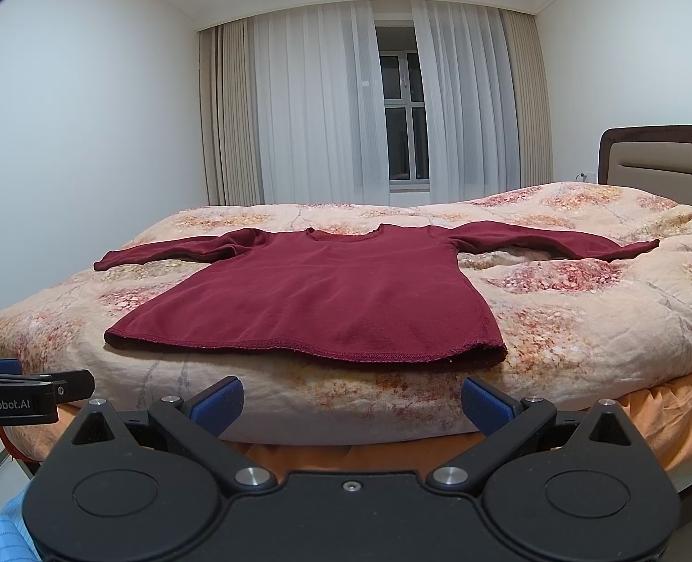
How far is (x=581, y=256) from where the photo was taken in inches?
18.51

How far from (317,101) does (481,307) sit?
9.549 ft

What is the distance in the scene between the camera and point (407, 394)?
0.783ft

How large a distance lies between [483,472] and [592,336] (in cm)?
27.8

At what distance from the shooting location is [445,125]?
267.0 centimetres

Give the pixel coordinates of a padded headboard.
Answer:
(654, 159)

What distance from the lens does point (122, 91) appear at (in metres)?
1.569

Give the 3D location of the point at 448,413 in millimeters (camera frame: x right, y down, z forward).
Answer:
(77, 99, 232)

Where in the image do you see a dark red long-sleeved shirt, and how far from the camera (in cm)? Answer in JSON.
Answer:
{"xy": [330, 299], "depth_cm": 34.1}

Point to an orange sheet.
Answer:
[663, 402]

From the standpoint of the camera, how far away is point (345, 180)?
2891 mm

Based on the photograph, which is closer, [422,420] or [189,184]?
[422,420]

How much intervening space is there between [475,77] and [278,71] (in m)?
1.779

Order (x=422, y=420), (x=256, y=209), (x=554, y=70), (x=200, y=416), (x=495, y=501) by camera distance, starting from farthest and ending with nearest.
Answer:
(x=554, y=70) → (x=256, y=209) → (x=422, y=420) → (x=200, y=416) → (x=495, y=501)

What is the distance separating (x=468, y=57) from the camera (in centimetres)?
244.3

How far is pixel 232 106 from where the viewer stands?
2.678 metres

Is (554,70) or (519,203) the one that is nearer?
(519,203)

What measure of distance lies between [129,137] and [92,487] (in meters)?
2.394

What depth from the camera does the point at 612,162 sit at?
153.4cm

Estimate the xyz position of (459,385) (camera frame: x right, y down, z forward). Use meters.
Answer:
(0.086, 0.078, 0.237)
